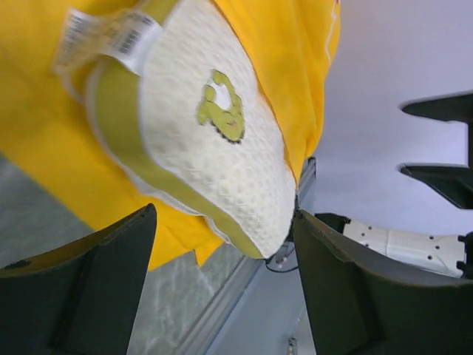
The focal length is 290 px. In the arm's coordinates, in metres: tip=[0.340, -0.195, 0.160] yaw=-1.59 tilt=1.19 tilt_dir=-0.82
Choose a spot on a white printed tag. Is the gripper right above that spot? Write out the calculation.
White printed tag: pixel (123, 35)
Going straight down, the gripper lands at: (65, 185)
Error right in the picture ≈ 0.007 m
Error up in the picture ≈ 0.099 m
Picture right, in the arm's axes = (cos(yaw), sin(yaw)) = (cos(-1.59), sin(-1.59)) = (-0.019, -1.000)
Picture up, in the arm's axes = (-sin(yaw), cos(yaw)) = (1.000, -0.019)
Move = error right × picture right + error up × picture up = 0.007 × (-0.019, -1.000) + 0.099 × (1.000, -0.019) = (0.099, -0.009) m
Target = tip + move = (0.340, -0.195) + (0.099, -0.009) = (0.439, -0.204) m
Length of the move = √(0.099² + (-0.009)²) = 0.099 m
Lined up (within 0.02 m)? 0.099 ≥ 0.02, so no
